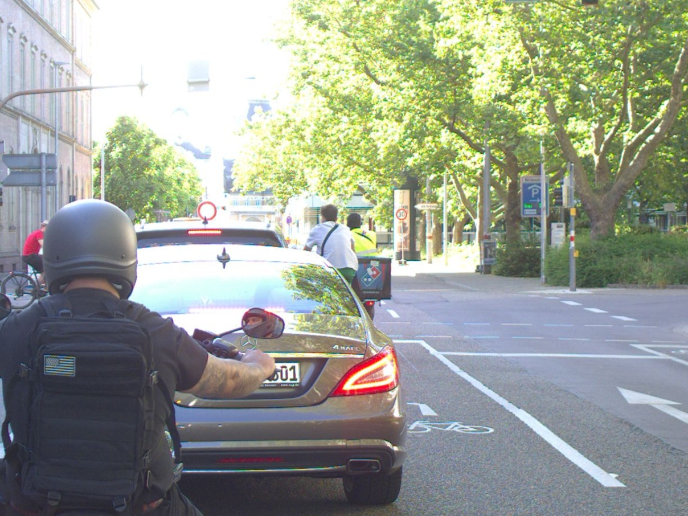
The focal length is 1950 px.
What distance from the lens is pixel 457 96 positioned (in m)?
72.6

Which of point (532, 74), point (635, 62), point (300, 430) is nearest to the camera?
point (300, 430)

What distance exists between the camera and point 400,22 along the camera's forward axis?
247 feet

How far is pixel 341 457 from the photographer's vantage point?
9.64m

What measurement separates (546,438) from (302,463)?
526 centimetres

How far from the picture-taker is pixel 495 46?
60966 mm

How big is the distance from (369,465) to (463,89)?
198ft

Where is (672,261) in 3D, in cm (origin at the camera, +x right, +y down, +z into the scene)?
(906, 9, 5428)

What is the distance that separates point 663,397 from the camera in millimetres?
18663

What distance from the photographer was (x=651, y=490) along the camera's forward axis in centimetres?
1174

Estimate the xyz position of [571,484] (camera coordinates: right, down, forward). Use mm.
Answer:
(1396, 1380, 12037)

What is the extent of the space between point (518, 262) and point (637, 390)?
172 feet

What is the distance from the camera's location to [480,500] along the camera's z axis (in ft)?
36.7

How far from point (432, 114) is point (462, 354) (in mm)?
48235

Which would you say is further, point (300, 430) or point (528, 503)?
point (528, 503)

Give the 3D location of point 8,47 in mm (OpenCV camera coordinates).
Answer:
(-10979, -6848, 63498)

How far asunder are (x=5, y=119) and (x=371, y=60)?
1876cm

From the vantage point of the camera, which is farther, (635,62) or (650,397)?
(635,62)

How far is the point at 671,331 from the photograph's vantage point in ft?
102

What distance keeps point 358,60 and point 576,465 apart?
64.1m

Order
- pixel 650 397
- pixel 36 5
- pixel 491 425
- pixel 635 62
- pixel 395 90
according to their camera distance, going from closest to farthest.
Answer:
pixel 491 425, pixel 650 397, pixel 635 62, pixel 36 5, pixel 395 90

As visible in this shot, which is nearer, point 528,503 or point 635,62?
point 528,503

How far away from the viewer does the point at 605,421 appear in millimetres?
16151
